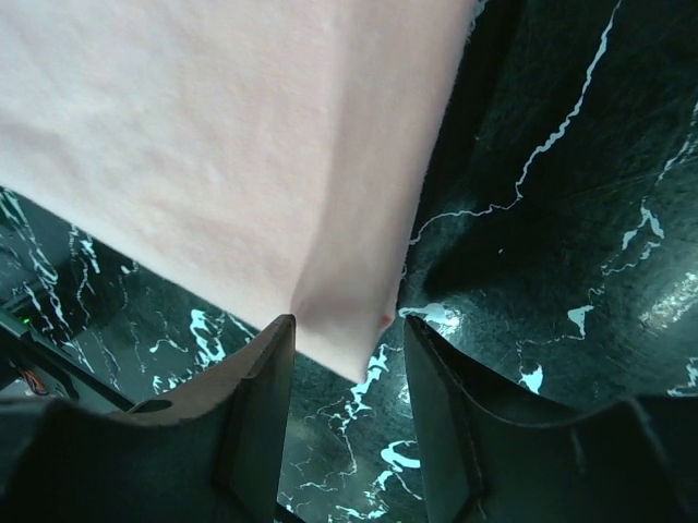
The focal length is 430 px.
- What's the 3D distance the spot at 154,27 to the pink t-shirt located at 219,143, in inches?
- 1.4 inches
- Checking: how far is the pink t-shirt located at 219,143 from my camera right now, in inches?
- 5.2 inches
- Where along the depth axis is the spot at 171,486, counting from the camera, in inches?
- 2.2 inches
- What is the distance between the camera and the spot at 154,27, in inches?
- 4.7 inches
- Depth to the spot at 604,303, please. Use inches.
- 4.8 inches
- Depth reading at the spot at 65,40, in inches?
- 5.5 inches
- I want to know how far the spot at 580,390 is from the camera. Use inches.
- 5.6 inches
